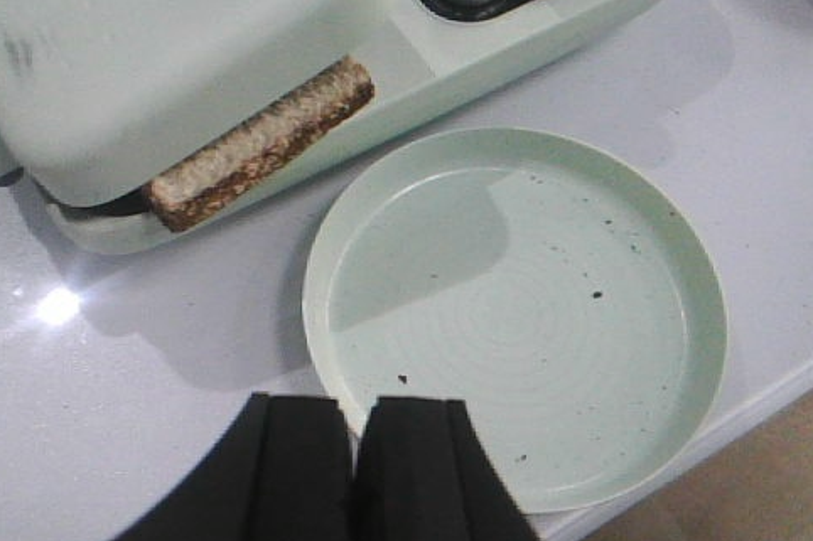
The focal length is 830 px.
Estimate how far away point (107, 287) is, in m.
0.391
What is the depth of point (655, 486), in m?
0.350
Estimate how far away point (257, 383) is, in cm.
37.0
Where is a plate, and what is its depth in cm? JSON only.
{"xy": [505, 272], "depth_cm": 38.7}
